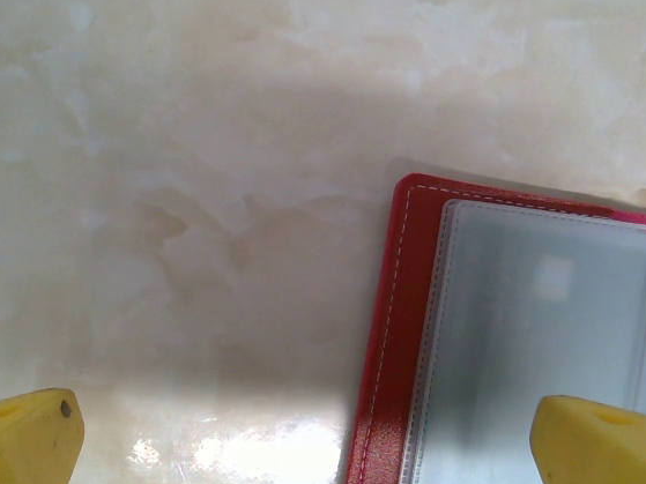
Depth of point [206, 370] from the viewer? Approximately 118 mm
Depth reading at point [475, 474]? Approximately 122 mm
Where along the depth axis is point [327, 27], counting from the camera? Approximately 118 mm
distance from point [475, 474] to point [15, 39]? Approximately 164 mm
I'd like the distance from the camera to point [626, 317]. Approximately 127 mm
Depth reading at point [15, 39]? Approximately 111 mm
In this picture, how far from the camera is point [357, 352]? Approximately 122 mm
